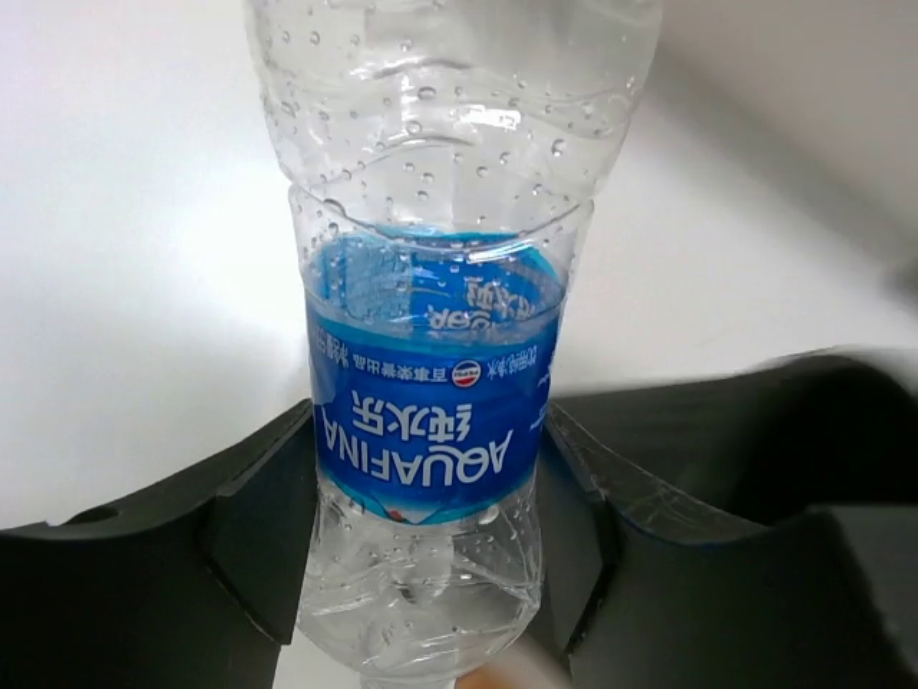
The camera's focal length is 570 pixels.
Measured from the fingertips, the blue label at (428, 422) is 41 millimeters away.
